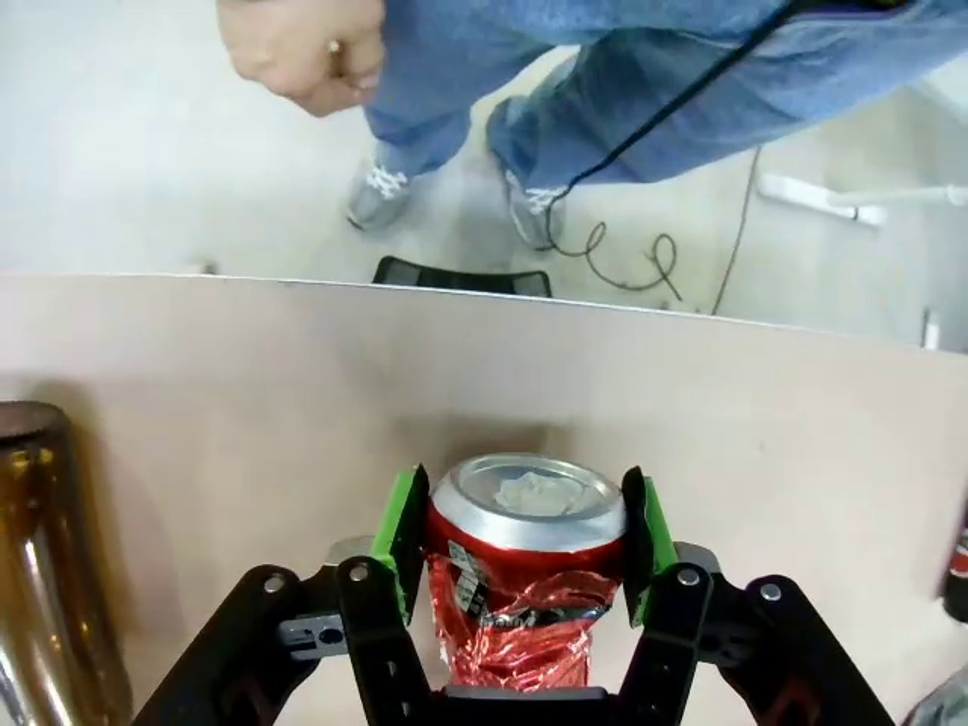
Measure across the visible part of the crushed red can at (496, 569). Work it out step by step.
True size ≈ 4.6 cm
Opposite edges: (428, 563), (619, 580)
Size in pixels = √((619 − 428)² + (580 − 563)²) = 192 px
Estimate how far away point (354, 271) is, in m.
0.802
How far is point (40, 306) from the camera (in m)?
0.127
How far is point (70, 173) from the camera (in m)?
0.664
